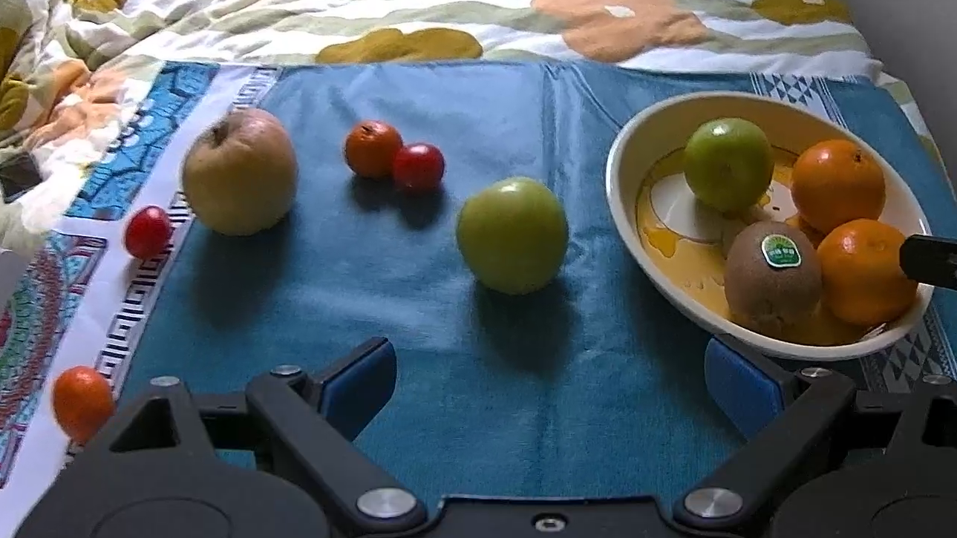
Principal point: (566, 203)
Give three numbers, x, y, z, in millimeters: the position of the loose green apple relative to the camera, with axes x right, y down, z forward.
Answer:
(-17, 8, 250)
